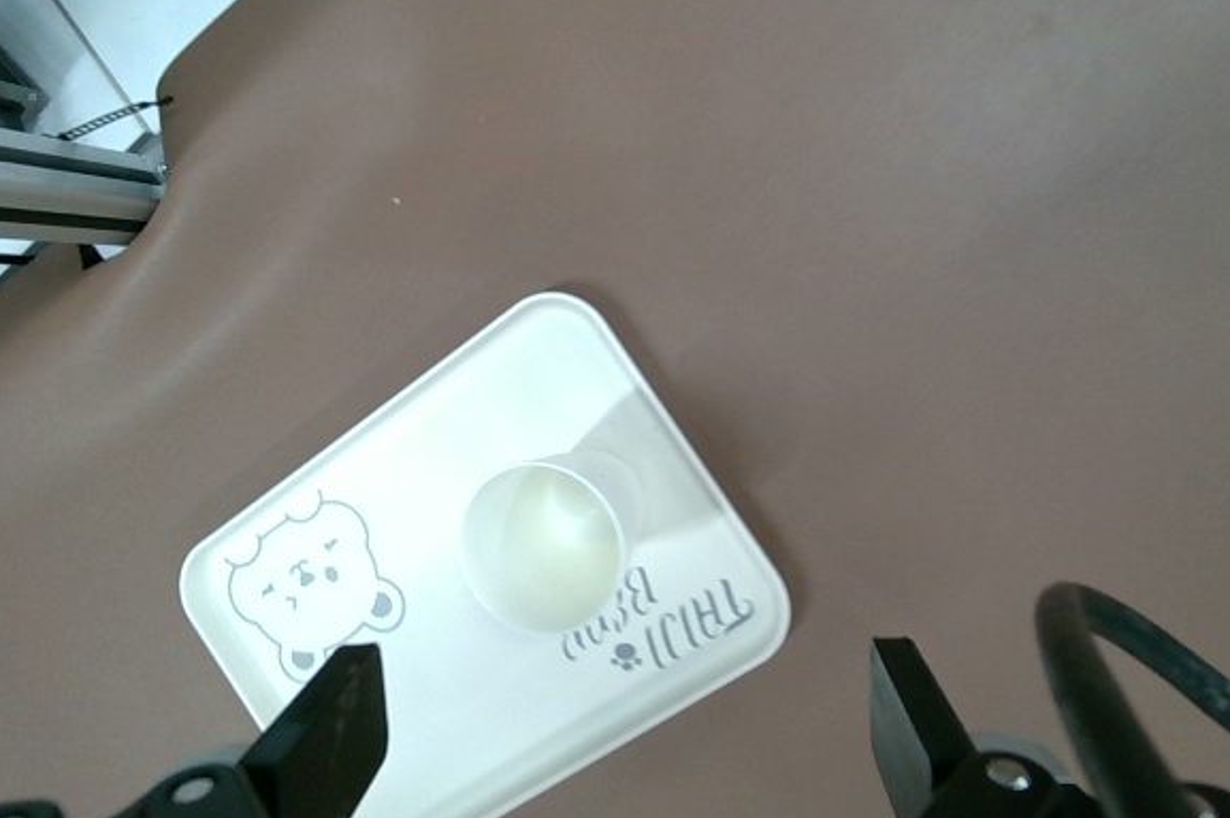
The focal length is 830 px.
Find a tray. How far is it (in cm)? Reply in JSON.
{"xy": [378, 476], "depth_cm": 45.8}
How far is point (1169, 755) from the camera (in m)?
0.392
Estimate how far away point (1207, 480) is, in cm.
38.0
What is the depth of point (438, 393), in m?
0.446
